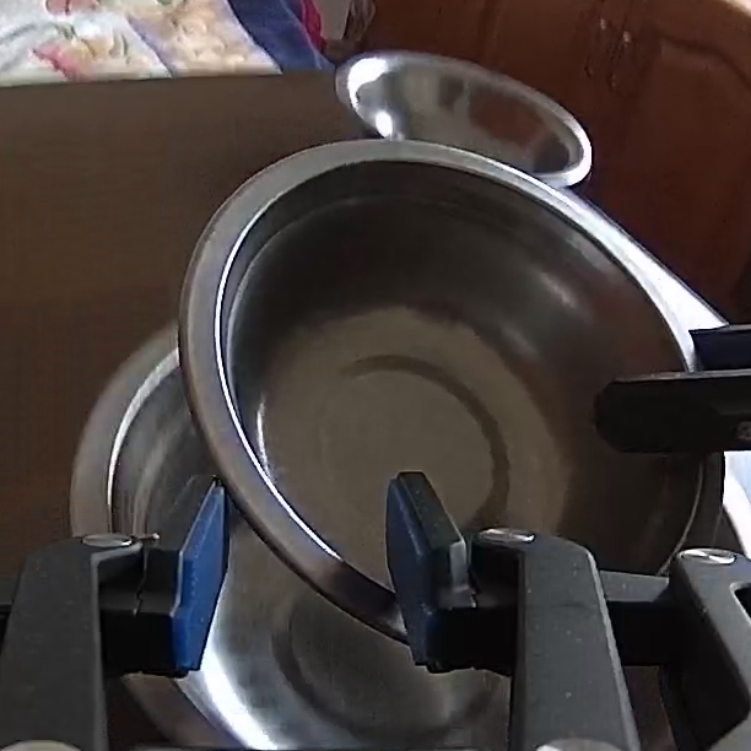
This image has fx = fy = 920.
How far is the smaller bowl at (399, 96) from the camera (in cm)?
46.7
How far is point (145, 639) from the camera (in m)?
0.097
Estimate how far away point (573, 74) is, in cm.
152.9
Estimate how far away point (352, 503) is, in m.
0.194
